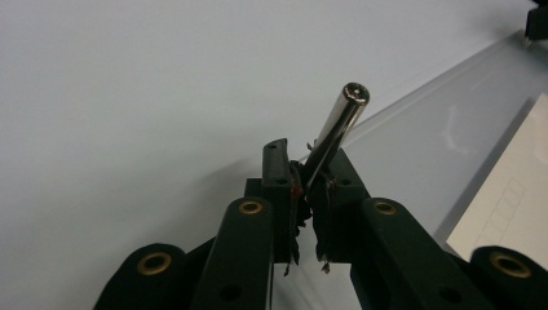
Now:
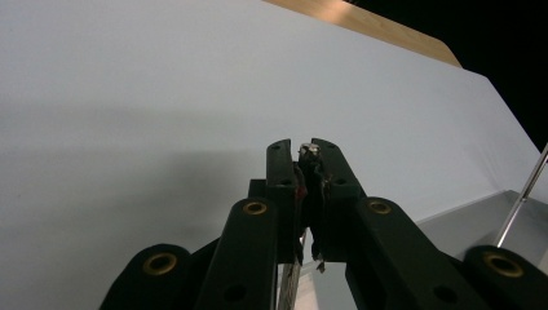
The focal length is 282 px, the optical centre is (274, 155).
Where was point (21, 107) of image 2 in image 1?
out of view
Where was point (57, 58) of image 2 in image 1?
out of view
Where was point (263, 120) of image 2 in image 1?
[29, 56]
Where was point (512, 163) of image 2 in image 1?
[471, 13]
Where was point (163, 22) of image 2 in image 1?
out of view
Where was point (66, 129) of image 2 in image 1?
out of view
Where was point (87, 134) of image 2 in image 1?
out of view
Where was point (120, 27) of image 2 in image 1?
out of view
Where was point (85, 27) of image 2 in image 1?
out of view
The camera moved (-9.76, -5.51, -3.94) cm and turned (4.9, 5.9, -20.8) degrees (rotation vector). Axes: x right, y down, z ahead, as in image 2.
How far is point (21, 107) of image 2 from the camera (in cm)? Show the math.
In image 1: out of view, so can't triangulate
Depth by eye ≈ 10.2 cm
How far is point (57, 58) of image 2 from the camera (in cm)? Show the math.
In image 1: out of view, so can't triangulate
Depth by eye ≈ 11.7 cm
